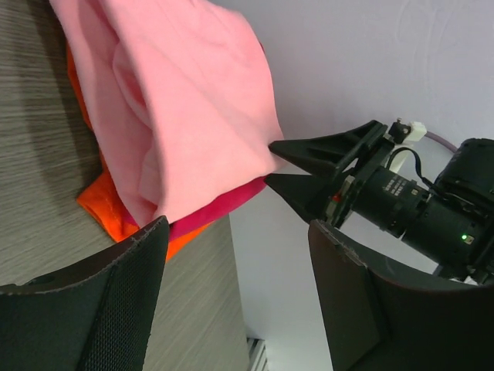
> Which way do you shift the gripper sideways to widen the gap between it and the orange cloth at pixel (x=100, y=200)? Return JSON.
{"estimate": "right"}
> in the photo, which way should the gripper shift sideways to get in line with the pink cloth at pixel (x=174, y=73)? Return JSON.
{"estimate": "left"}
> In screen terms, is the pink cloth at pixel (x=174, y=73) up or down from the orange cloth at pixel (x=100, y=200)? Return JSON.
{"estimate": "up"}
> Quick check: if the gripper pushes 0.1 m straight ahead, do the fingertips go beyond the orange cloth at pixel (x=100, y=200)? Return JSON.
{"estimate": true}
